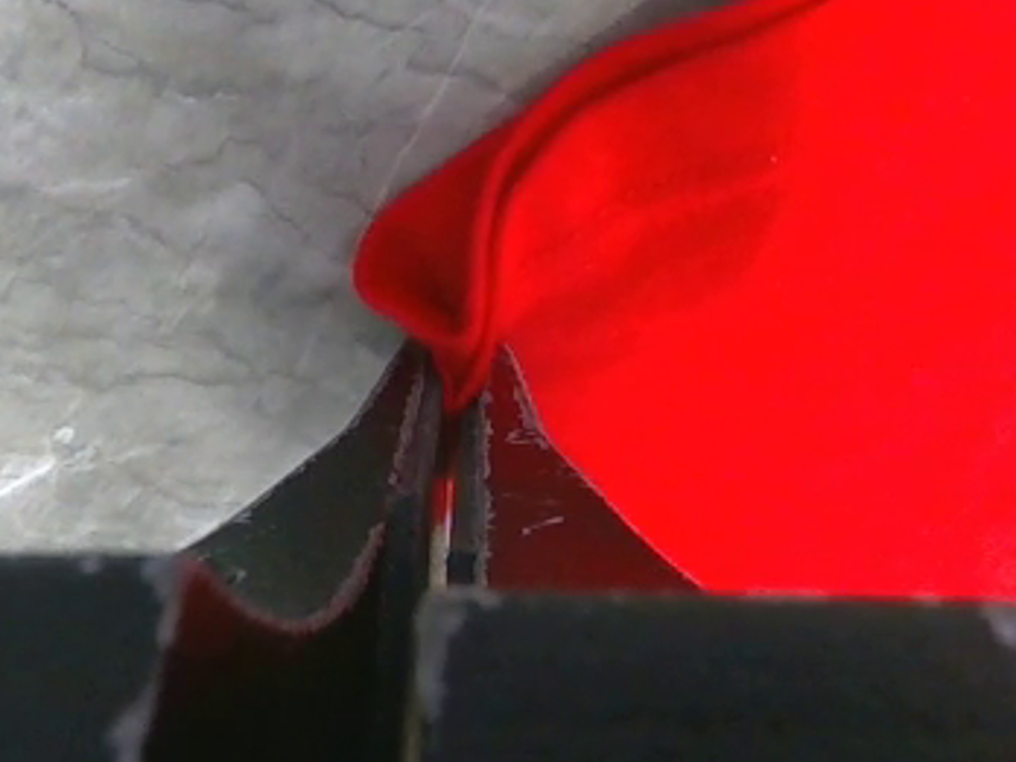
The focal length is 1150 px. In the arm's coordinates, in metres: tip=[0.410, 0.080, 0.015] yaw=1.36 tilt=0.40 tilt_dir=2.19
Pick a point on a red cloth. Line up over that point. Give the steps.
Red cloth: pixel (997, 258)
Spot straight below the gripper: (460, 354)
Gap right in the picture ≈ 0.078 m
Gap up in the picture ≈ 0.004 m
Picture right, in the arm's axes = (cos(yaw), sin(yaw)) = (cos(1.36), sin(1.36)) = (0.209, 0.978)
Picture up, in the arm's axes = (-sin(yaw), cos(yaw)) = (-0.978, 0.209)
Move = gap right × picture right + gap up × picture up = 0.078 × (0.209, 0.978) + 0.004 × (-0.978, 0.209) = (0.012, 0.077) m
Target = tip + move = (0.410, 0.080) + (0.012, 0.077) = (0.422, 0.157) m
Distance to move = √(0.012² + 0.077²) = 0.078 m
Lined up already (within 0.02 m)? 0.078 ≥ 0.02, so no
